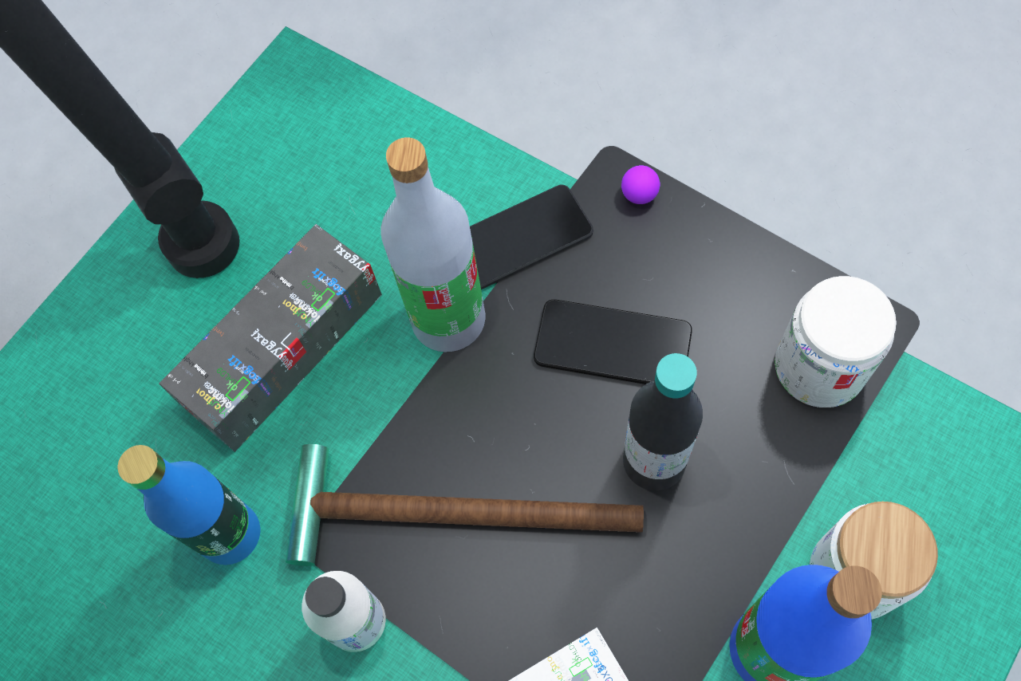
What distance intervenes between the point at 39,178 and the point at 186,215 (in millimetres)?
1220

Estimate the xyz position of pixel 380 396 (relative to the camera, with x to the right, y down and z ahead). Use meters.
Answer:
(-0.129, 0.056, 1.054)

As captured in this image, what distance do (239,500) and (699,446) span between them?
1.413ft

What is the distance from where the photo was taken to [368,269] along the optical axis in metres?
1.038

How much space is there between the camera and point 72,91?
83.3 centimetres

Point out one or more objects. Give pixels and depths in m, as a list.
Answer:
- phone [607,340]: 1.053 m

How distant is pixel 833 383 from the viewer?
0.959 m

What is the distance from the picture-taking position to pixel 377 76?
120.5cm

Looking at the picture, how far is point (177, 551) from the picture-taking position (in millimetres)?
1004

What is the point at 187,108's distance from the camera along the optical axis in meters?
2.108

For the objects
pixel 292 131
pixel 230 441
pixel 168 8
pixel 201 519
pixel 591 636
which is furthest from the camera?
pixel 168 8

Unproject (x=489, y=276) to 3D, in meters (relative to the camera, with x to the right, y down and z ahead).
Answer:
(-0.022, -0.066, 1.088)

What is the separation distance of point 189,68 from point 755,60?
1128 millimetres

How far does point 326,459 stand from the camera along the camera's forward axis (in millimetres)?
1013

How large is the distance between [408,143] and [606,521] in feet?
1.277

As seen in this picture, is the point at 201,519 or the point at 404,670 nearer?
the point at 201,519

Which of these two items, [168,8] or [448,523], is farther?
[168,8]

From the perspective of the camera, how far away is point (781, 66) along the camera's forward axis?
81.62 inches
